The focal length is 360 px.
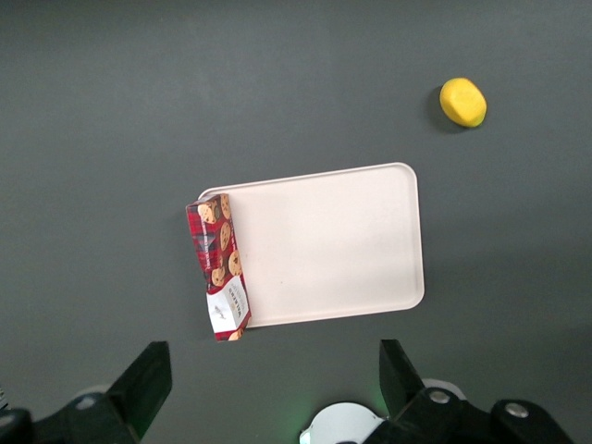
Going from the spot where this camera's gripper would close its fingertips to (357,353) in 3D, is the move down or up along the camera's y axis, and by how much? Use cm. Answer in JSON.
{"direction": "down", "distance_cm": 18.8}

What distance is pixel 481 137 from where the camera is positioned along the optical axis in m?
0.58

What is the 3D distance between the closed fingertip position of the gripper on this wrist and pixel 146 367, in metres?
0.06

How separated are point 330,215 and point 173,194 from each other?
27.4 centimetres

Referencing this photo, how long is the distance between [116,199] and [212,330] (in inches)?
11.63

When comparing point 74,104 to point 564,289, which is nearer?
point 74,104

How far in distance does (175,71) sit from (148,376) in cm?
55.8

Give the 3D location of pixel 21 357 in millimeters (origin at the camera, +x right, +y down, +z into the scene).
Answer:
(-547, 258, 705)

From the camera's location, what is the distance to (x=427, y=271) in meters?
0.64

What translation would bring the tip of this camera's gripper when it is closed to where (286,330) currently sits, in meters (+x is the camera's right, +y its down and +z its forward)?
(-0.011, 0.142, 0.510)

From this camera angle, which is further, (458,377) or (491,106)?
(458,377)

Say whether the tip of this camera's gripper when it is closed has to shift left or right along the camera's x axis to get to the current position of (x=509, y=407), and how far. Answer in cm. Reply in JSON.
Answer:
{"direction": "right", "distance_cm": 6.9}

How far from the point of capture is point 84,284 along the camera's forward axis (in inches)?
26.16

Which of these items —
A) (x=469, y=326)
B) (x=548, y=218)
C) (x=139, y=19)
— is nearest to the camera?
(x=139, y=19)

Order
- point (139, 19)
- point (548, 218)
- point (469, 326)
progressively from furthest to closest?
point (469, 326) > point (548, 218) > point (139, 19)

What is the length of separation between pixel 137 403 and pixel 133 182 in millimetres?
566

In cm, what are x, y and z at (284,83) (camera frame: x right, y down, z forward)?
(-2.3, -22.9, 57.2)

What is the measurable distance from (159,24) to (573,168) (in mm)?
708

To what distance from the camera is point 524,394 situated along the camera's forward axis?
0.69m

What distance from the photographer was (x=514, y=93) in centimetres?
56.4

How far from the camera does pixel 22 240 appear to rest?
0.65 meters

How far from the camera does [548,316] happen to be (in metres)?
0.65

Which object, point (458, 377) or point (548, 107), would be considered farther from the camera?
point (458, 377)

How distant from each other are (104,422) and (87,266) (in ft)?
2.16

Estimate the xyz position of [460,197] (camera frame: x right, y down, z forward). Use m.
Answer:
(0.273, -0.050, 0.605)

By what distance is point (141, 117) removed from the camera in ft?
1.94

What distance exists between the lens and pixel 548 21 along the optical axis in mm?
540
